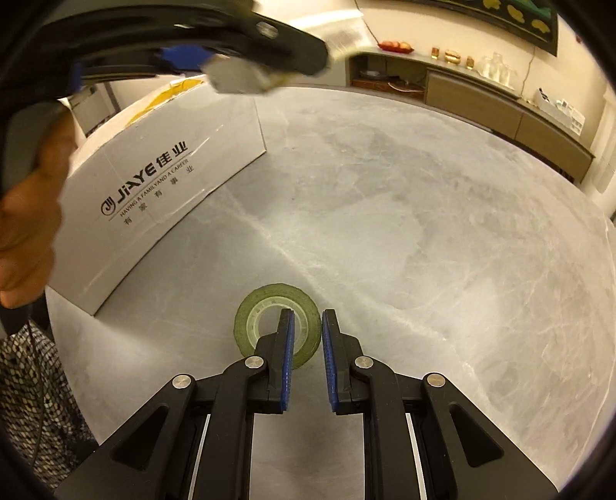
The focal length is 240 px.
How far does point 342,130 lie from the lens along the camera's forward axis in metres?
0.314

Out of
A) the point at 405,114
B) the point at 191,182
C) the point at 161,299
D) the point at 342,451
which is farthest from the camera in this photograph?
the point at 405,114

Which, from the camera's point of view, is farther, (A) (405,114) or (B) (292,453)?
(A) (405,114)

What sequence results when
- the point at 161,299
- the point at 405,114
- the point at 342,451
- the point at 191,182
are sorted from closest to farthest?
the point at 342,451 < the point at 161,299 < the point at 191,182 < the point at 405,114

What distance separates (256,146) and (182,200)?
0.374ft

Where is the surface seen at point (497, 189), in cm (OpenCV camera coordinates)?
(24.8, -8.5, 22.1)

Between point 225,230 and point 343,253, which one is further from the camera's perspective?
point 225,230

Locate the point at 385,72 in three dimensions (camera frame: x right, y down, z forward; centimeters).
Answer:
(55.8, -125.3, 120.4)

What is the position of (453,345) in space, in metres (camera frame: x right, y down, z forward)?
(0.108, 0.065, 0.138)

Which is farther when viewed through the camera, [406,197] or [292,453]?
[406,197]

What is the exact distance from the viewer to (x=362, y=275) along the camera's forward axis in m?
0.180

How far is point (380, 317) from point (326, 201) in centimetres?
12.4

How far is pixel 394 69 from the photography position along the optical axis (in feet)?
3.829

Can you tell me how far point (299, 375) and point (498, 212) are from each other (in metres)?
0.264

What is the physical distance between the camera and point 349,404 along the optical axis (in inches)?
2.49

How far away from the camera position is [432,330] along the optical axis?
14.7 centimetres

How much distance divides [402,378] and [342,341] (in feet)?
0.100

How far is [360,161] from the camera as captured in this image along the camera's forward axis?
0.264 metres

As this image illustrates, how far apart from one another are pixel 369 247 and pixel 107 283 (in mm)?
262

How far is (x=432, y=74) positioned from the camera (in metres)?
0.852

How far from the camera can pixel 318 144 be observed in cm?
29.5

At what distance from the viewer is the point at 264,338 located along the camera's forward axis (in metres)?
0.097

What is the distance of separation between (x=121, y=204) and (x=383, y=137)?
330 mm
